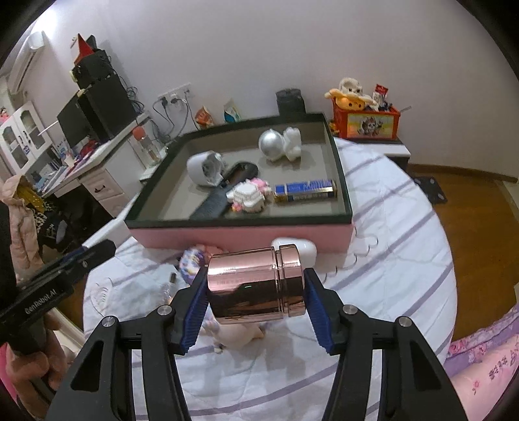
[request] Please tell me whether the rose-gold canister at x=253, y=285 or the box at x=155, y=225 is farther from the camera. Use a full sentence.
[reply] Measured from the camera, the farther of the rose-gold canister at x=253, y=285 and the box at x=155, y=225 is the box.
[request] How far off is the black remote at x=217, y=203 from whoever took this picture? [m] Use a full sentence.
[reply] The range from the camera to the black remote at x=217, y=203 is 0.263m.
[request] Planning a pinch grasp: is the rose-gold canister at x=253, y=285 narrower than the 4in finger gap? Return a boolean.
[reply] True
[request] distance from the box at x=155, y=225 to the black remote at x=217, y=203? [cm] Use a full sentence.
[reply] Going straight from the box at x=155, y=225 to the black remote at x=217, y=203 covers 8.6cm.
